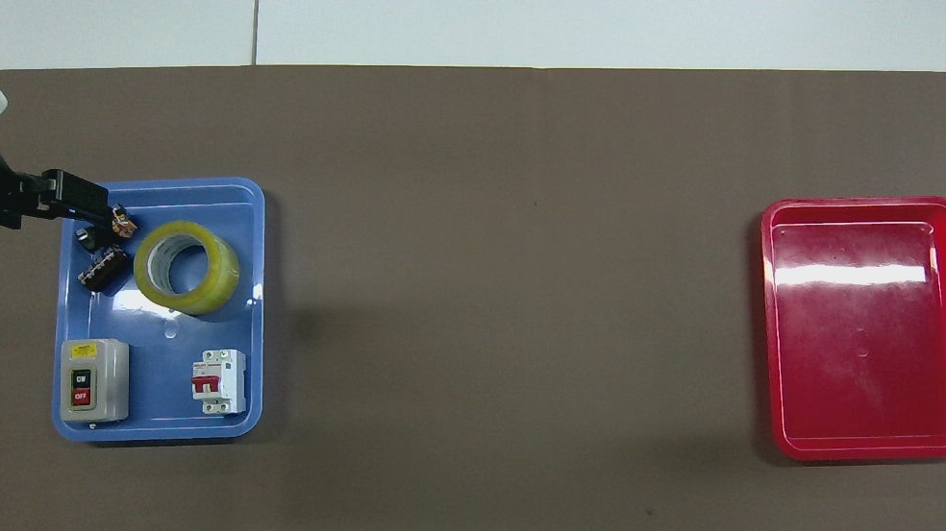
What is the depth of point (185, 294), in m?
0.820
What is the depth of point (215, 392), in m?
0.781
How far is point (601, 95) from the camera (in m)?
0.892
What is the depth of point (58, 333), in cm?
84.0
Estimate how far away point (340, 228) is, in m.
0.878
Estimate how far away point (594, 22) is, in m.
0.915
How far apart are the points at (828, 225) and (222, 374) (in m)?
0.787
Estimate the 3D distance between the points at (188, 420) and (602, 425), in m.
0.529
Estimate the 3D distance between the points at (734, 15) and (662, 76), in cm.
14.0
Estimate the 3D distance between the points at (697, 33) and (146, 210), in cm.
78.5
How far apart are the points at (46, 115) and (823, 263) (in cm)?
106.6
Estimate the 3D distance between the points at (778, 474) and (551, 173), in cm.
49.3
